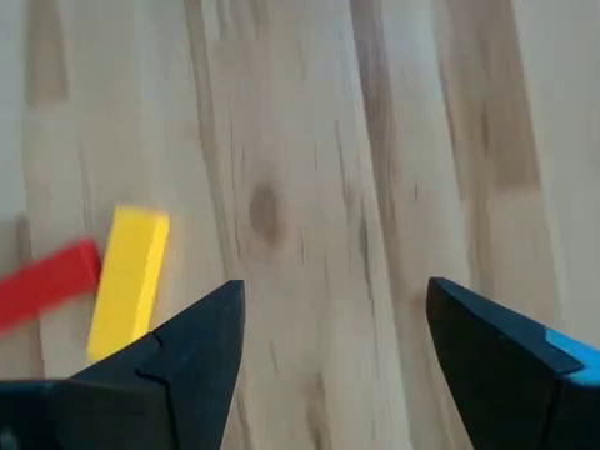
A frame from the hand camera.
gripper to the yellow block at x=139, y=231: go left or go right? left
How far are the pincers' tips from the red block at x=61, y=276 (centimetres)? 20.1
how far do I still have to push forward to be even with the yellow block at x=139, y=231
Answer in centimetres. 11.8
